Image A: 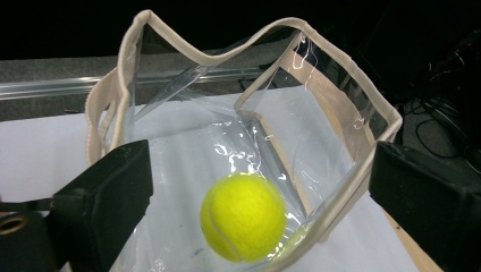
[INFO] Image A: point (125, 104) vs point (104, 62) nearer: Point (125, 104)
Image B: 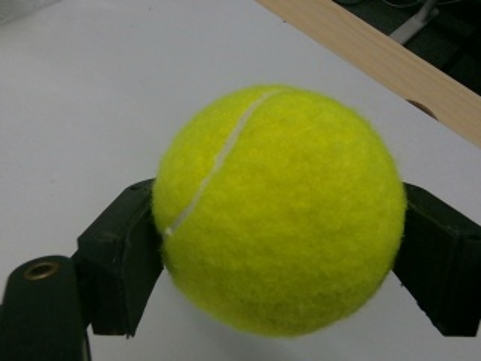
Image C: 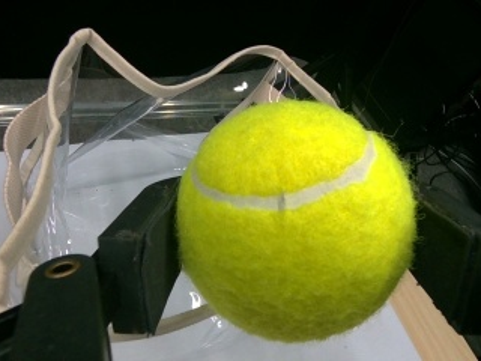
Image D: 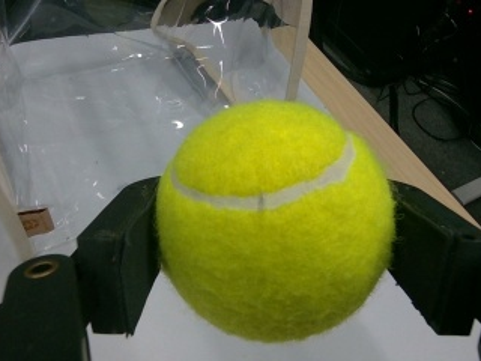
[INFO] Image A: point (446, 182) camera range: 6.5 cm
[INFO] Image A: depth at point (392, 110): 18.8 cm
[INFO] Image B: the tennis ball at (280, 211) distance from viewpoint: 6.5 cm
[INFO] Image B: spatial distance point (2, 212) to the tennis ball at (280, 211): 19.1 cm
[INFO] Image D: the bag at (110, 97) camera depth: 36.3 cm
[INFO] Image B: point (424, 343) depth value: 18.4 cm
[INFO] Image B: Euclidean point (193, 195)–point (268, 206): 1.6 cm
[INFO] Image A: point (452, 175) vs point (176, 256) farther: Point (176, 256)
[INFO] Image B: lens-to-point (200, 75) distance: 25.6 cm
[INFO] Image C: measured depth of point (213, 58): 122.6 cm
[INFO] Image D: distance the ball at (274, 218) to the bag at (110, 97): 34.9 cm
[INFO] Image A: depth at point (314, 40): 29.6 cm
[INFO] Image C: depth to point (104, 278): 6.9 cm
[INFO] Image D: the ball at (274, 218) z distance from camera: 6.5 cm
